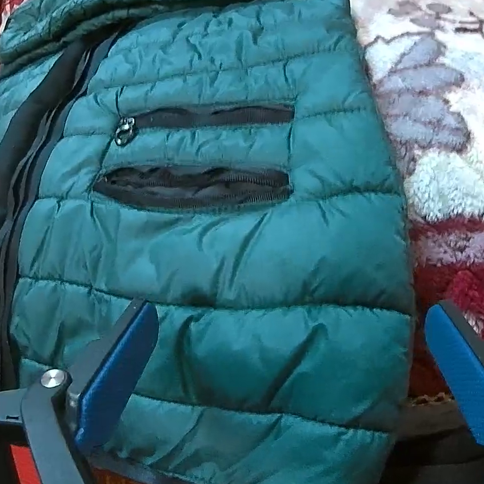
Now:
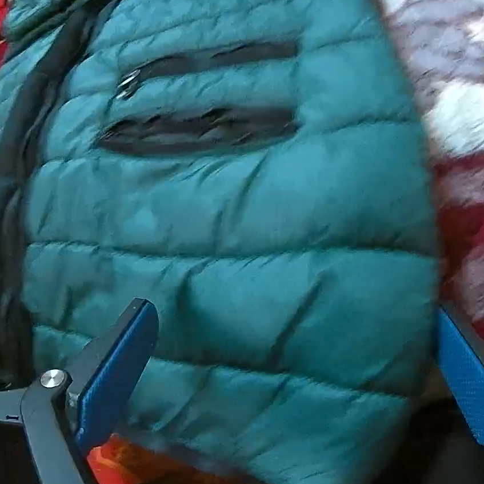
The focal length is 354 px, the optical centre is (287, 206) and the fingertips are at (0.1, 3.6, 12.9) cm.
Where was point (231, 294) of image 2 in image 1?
[229, 341]
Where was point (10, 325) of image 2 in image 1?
out of view
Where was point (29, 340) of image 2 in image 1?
[15, 372]
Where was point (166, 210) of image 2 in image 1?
[165, 260]
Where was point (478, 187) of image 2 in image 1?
[449, 248]
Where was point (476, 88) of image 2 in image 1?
[451, 156]
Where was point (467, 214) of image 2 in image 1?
[439, 272]
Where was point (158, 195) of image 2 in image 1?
[157, 245]
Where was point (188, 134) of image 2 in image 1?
[186, 188]
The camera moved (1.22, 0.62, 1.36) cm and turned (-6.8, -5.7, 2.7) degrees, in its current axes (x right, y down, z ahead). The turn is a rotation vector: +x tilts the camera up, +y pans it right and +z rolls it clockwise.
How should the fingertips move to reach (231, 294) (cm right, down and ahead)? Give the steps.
Match in image 1: (229, 341)
Lens distortion: small
With the camera's turn undone = (229, 341) rotated by (6.8, 5.7, -2.7) degrees = (271, 295)
Disparity in x = 271 - 231 = 40 px
Pixels from centre = 271 - 287 = -16 px
Depth = (focal length * move right - pixels from centre * move ahead) / disparity = (354 * 1.22 - (-16) * 1.36) / 40 = (431.88 - (-21.76)) / 40 = 453.64 / 40 = 11.3 cm
Right of the camera = (x - centre x) * depth / focal length = (231 - 287) * 11.3 / 354 = -1.8 cm
Down from the camera = (y - centre y) * depth / focal length = (294 - 206) * 11.3 / 354 = 2.8 cm
From the fingertips = (right, down, depth) - fingertips = (-1.8, 2.8, 11.3) - (0.1, 3.6, 12.9) = (-1.9, -0.8, -1.6) cm
Between the fingers? maybe
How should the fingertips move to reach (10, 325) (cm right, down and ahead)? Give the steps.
Match in image 1: out of view, so can't triangulate
Depth: about 15.9 cm
Right of the camera: about -17.1 cm
Down from the camera: about 7.3 cm
From the fingertips = (right, down, depth) - fingertips = (-17.1, 7.3, 15.9) - (0.1, 3.6, 12.9) = (-17.2, 3.7, 3.0) cm
Between the fingers? no
